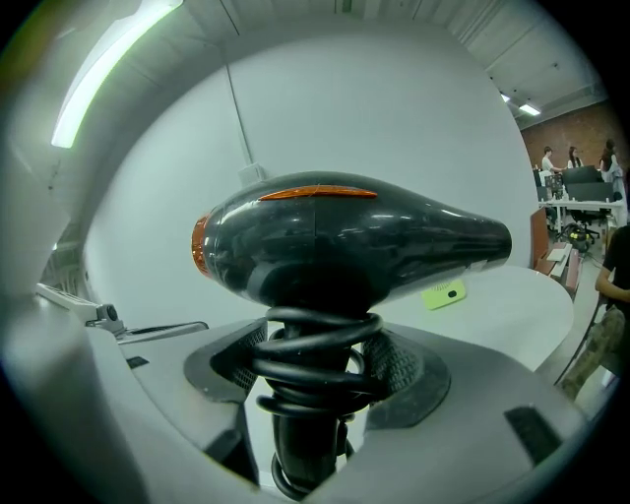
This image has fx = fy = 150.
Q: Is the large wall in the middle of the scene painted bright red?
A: No, the wall is a pale whitish colour.
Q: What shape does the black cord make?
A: It makes a coil of loops.
Q: What's the distance from my viewpoint to the point at column 283, row 249 in centimeters? A rough figure will do. Format: JSON
A: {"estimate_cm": 7}
Q: Give me the depth of the hair dryer located at column 345, row 240. (in centimeters) A rough figure will do. Format: JSON
A: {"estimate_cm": 7}
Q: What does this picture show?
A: A wide-angle view of a gripper around a dark hair dryer with its cord wound about the handle, in front of a pale wall, with people and desks in the background at the right.
